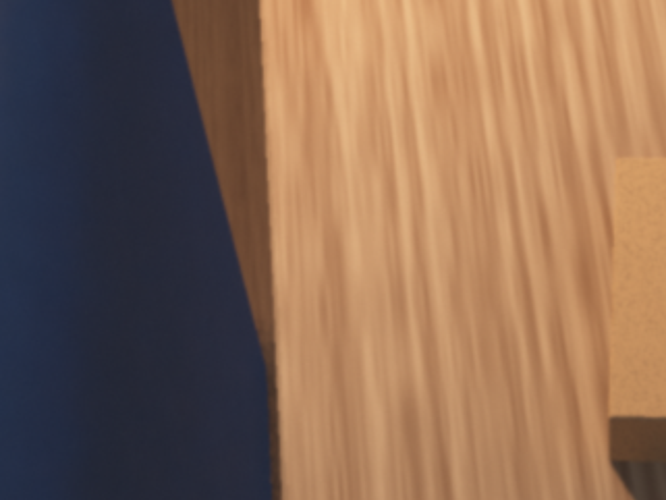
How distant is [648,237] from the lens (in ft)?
2.37

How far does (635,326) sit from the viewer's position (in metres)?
0.70

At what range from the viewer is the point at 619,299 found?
0.71 metres

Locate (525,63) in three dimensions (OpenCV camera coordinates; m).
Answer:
(0.077, -0.075, 0.815)

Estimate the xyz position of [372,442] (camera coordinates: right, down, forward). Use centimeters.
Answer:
(1.4, 6.8, 71.8)

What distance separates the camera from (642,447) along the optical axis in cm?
69.2

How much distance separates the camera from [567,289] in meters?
0.75

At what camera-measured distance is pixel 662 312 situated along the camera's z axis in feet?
2.30

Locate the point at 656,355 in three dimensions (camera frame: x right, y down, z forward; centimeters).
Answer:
(11.0, 3.6, 69.1)

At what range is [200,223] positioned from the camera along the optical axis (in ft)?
4.22

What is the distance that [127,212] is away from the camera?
1.00m

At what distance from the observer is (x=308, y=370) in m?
0.74
